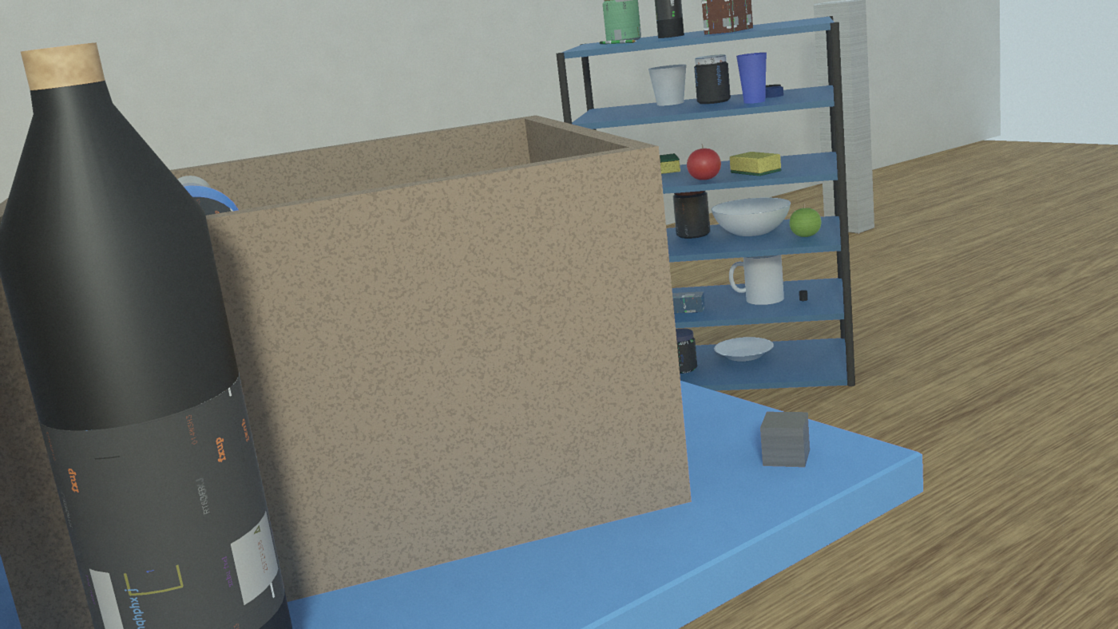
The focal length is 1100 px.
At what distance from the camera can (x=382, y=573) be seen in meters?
0.629

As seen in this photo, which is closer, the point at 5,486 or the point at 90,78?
the point at 90,78

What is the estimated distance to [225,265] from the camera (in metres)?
0.564

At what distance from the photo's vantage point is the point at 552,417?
636 millimetres

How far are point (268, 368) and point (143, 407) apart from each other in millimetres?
120

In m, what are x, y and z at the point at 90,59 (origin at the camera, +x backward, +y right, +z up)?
(-0.459, -0.196, 0.107)

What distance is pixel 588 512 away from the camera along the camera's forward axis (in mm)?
658

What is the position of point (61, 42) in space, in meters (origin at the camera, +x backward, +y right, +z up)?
(-3.051, -1.383, 0.755)

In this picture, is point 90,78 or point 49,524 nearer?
point 90,78

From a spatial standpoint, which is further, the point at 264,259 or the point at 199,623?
the point at 264,259

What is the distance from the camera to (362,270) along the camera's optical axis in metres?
0.585

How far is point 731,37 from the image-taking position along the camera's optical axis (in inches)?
91.12

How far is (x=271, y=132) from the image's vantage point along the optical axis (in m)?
3.422

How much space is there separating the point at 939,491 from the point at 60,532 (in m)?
1.679

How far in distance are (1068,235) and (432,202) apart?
3.368 meters

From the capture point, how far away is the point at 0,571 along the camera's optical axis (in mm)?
697

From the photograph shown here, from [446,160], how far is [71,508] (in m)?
0.423
